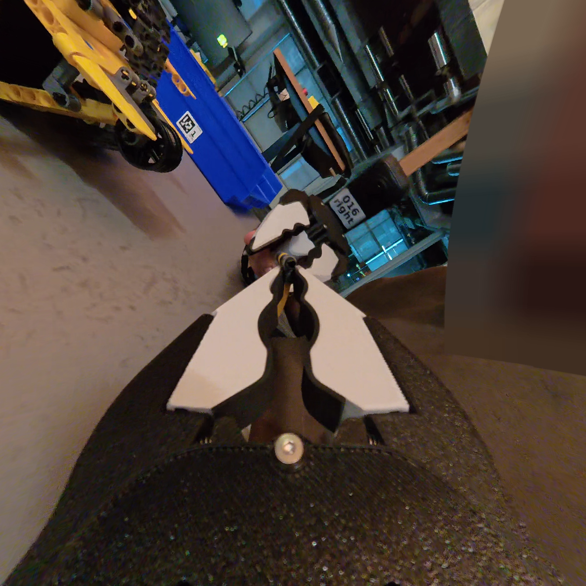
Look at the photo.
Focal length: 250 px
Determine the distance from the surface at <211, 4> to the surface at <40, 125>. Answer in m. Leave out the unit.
6.31
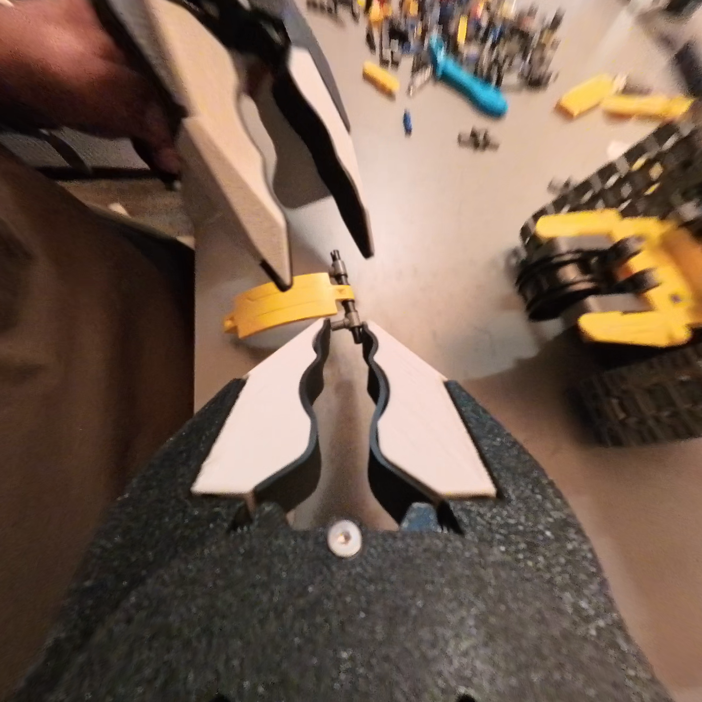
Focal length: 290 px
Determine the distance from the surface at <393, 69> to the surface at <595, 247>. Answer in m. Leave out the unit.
0.28
